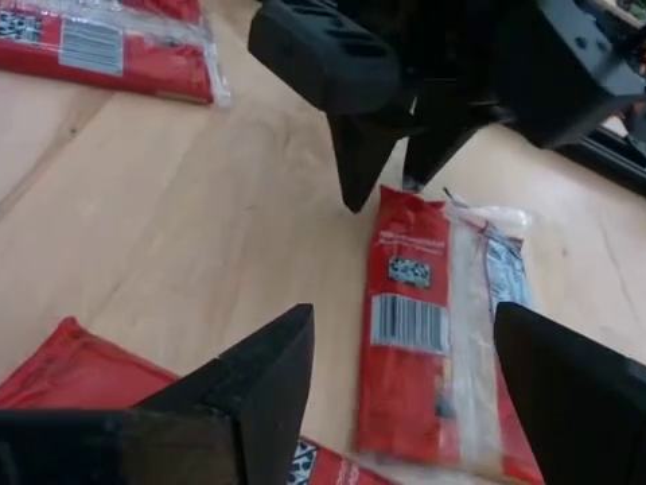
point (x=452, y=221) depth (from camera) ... 0.254 m
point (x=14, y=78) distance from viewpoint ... 0.219 m
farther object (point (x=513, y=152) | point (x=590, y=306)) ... Point (x=513, y=152)
